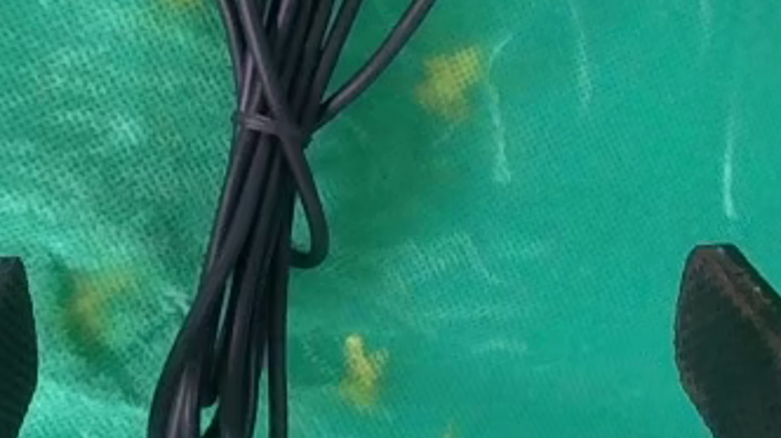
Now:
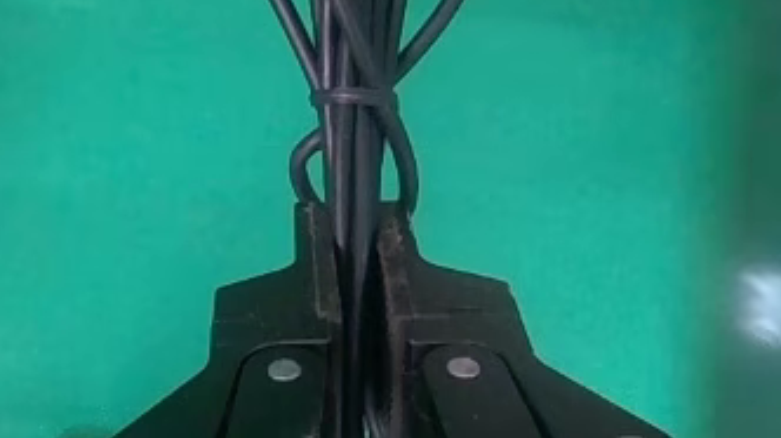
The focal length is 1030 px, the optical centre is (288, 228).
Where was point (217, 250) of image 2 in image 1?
[603, 392]
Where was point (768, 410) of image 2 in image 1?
out of view
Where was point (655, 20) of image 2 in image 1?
out of view
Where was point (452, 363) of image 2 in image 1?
on the gripper
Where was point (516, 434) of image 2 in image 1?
on the gripper
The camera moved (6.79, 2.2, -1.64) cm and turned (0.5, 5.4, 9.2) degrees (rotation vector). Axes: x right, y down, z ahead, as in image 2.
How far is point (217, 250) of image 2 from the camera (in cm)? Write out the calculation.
Match in image 1: (603, 392)
Lens distortion: small
With the camera's turn undone = (603, 392) rotated by (-0.5, -5.4, -9.2) degrees = (522, 353)
Disparity in x = 522 − 217 = 305 px
Pixels from centre = 522 − 288 = 234 px
Depth = (focal length × move right − pixels from centre × move ahead) ÷ disparity = (1030 × 6.79 − 234 × (-1.64)) ÷ 305 = (6993.7 − (-383.76)) ÷ 305 = 7377.46 ÷ 305 = 24.2 cm
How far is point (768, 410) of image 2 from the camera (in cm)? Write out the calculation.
Match in image 1: out of view, so can't triangulate
Depth ≈ 33.4 cm
